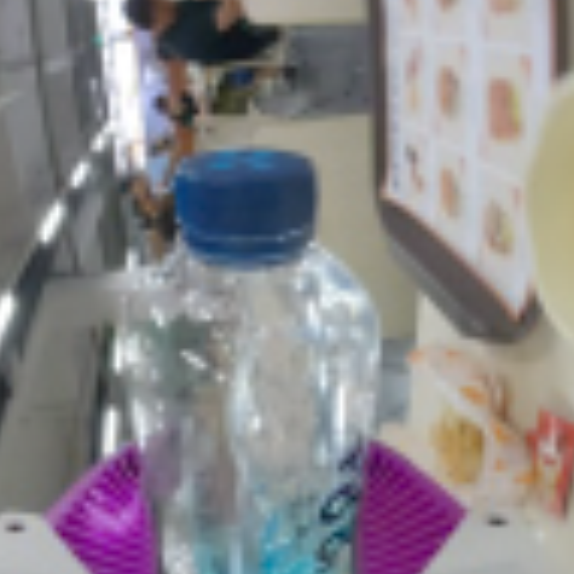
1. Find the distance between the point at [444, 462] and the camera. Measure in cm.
42.1 centimeters
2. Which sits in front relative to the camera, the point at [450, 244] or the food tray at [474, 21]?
the food tray at [474, 21]
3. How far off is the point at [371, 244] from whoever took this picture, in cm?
76.2 centimeters
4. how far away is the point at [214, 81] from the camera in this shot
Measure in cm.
380.8 centimeters
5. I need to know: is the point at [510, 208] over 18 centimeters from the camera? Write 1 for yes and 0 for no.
1
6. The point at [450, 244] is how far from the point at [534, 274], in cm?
27.7 centimeters
